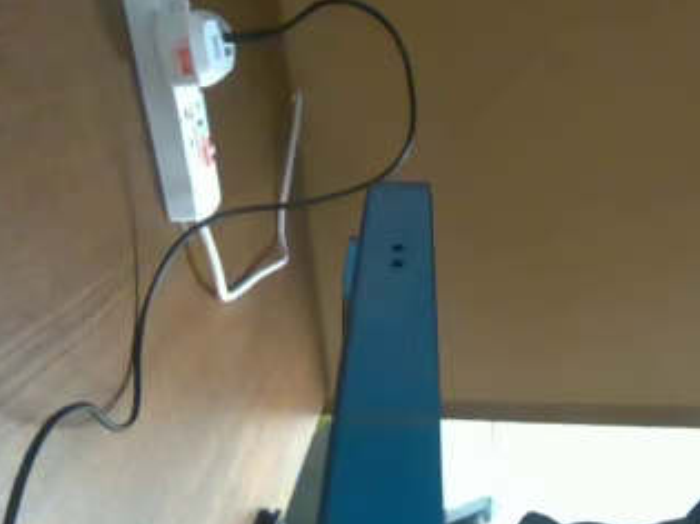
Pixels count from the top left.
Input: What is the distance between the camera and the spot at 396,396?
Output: 9.3 centimetres
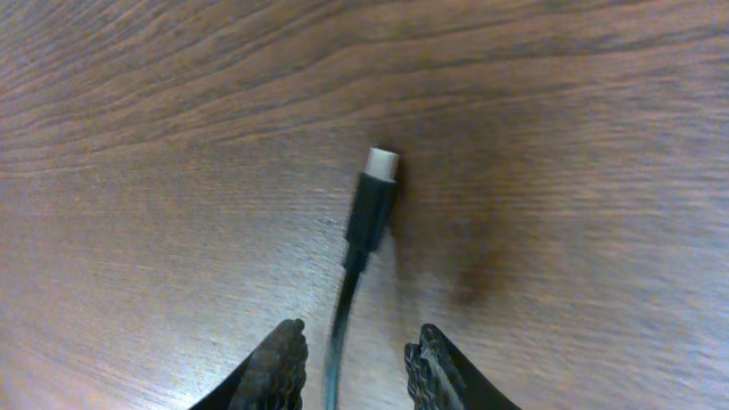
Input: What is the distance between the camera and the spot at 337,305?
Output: 11.2 centimetres
